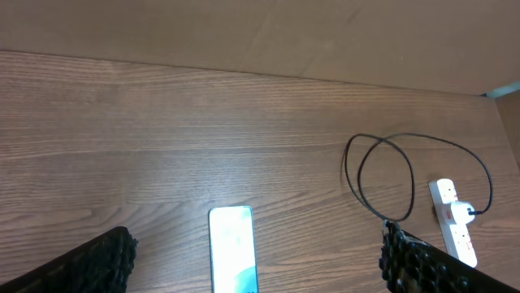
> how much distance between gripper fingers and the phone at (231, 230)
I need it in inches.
14.8 in, roughly.
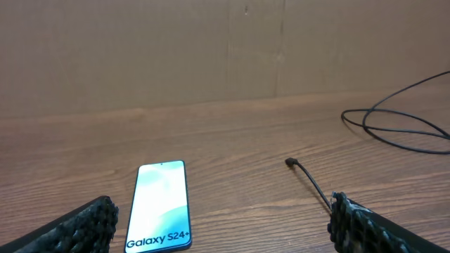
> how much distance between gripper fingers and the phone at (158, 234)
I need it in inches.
8.3 in, roughly.
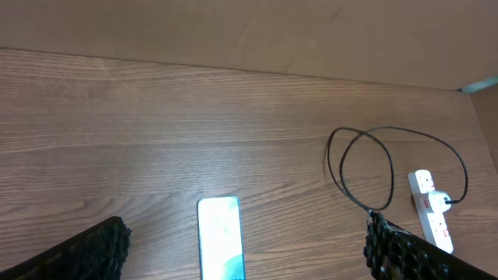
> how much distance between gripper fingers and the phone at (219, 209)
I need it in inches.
14.9 in, roughly.
